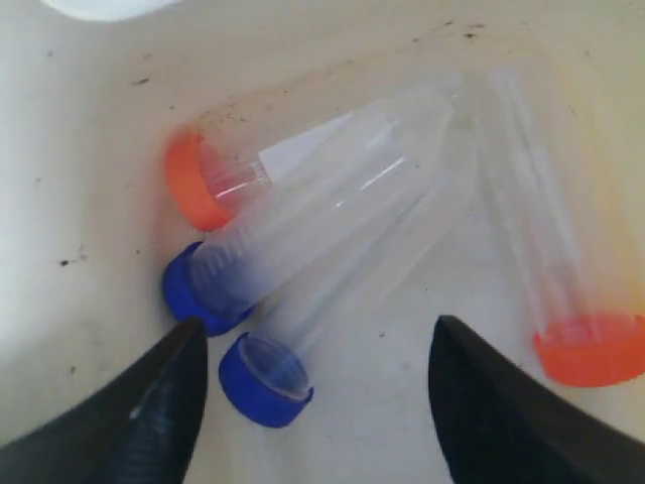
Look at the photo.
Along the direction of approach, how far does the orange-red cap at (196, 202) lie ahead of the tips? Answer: Roughly 0.06 metres
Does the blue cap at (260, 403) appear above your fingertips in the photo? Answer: No
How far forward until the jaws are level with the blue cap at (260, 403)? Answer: Roughly 0.04 metres
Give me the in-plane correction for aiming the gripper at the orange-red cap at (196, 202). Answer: 0.04 metres left, then 0.02 metres up
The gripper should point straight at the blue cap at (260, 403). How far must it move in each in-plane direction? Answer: 0.02 metres left, then 0.04 metres down
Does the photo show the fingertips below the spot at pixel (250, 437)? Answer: No
